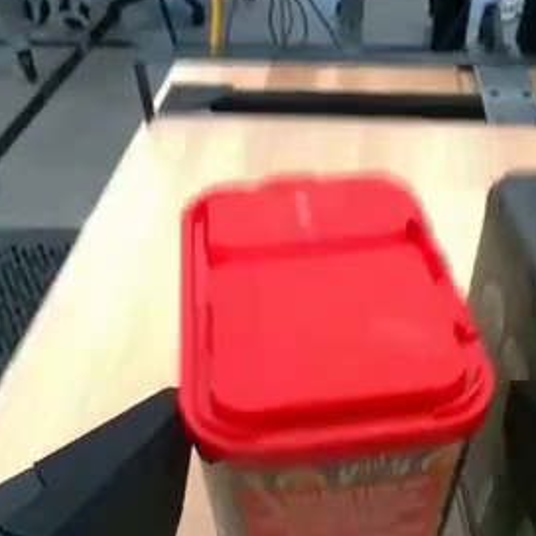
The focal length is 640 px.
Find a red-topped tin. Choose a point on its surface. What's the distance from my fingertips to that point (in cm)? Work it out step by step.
Where the fingertips would meet: pixel (360, 411), depth: about 11.0 cm
Red-topped tin: pixel (337, 373), depth: about 9.7 cm
Ahead = object depth - fingertip depth = 9.7 - 11.0 = -1.3 cm
Right of the fingertips: about -0.5 cm
Down from the fingertips: about -0.8 cm
Total distance = sqrt(ahead^2 + right^2 + down^2) = sqrt((-1.3)^2 + (-0.5)^2 + (-0.8)^2) = 1.6 cm
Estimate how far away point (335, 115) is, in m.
0.60
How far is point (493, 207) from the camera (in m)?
0.13
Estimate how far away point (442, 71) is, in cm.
68.8
